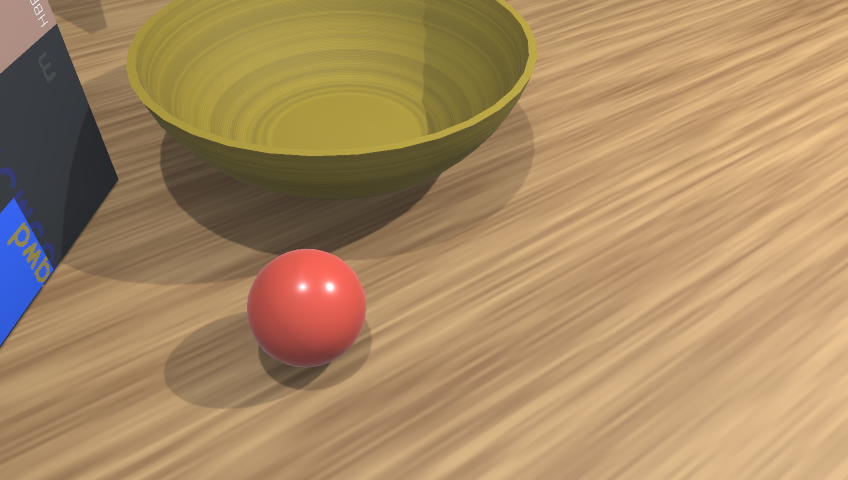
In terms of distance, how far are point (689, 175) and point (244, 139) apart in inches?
7.26

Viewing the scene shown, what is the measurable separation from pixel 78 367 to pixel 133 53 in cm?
11.2

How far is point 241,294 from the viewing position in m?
0.213

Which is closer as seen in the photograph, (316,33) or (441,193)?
(441,193)

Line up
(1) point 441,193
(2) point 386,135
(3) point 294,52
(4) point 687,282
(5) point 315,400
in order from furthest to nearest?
(3) point 294,52 → (2) point 386,135 → (1) point 441,193 → (4) point 687,282 → (5) point 315,400

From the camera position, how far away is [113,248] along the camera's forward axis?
8.95 inches

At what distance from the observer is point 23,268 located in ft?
0.664

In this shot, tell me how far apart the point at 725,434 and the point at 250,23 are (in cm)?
24.8

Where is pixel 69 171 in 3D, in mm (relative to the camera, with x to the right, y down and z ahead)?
(-123, -24, 222)

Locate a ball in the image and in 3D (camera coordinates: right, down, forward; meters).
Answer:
[306,308], at (-0.031, 0.018, 0.171)

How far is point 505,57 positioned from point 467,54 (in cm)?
2.6

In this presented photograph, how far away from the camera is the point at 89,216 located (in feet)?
0.774

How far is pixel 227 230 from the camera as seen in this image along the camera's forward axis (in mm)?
235

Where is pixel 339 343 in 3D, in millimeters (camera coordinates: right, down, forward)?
(-23, 29, 178)

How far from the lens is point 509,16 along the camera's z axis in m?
0.263

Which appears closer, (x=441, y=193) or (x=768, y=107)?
(x=441, y=193)

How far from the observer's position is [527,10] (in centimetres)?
37.4

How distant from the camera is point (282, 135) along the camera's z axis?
0.272 m
